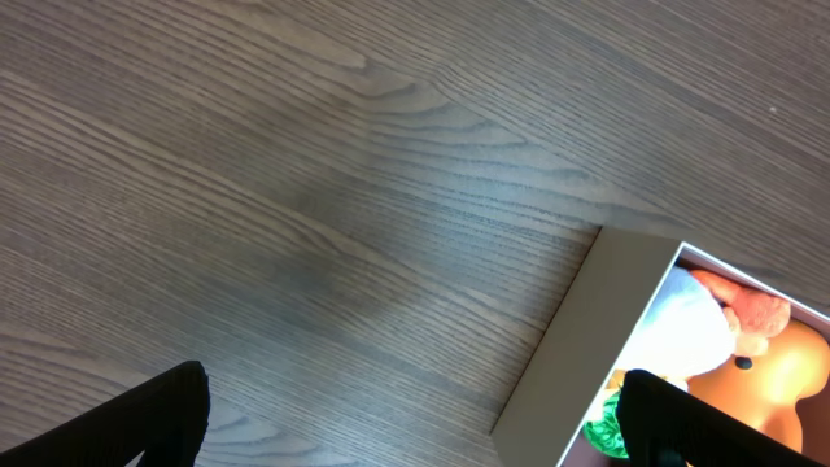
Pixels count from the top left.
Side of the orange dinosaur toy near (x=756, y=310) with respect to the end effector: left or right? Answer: right
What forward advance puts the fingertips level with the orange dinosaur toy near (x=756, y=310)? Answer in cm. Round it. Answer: approximately 14 centimetres
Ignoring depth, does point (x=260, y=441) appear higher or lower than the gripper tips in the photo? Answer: lower
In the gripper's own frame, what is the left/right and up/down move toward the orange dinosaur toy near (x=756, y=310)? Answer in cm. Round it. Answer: right 21 centimetres, down 8 centimetres
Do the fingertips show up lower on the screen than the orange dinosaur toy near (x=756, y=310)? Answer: yes
